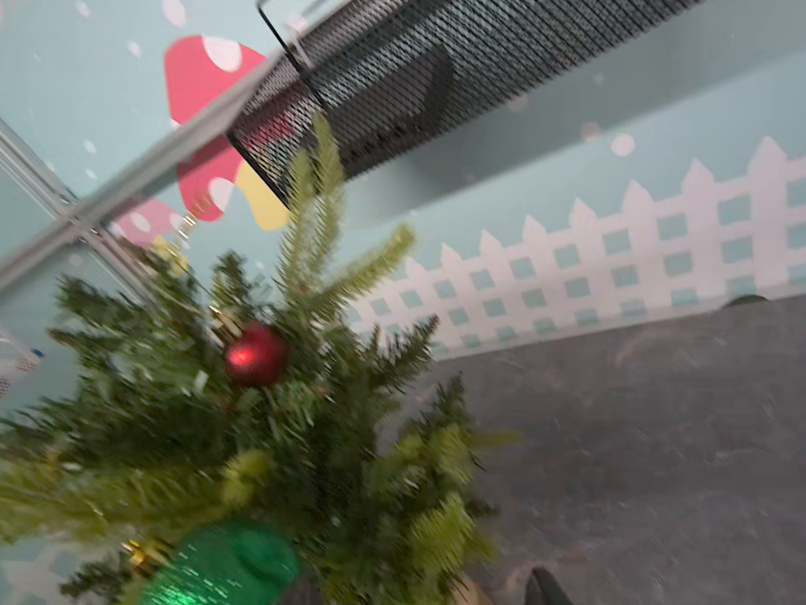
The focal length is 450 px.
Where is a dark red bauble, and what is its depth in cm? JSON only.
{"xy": [257, 351], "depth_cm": 19.1}
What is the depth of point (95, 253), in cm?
78.0
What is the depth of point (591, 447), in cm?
48.0
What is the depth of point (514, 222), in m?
0.573
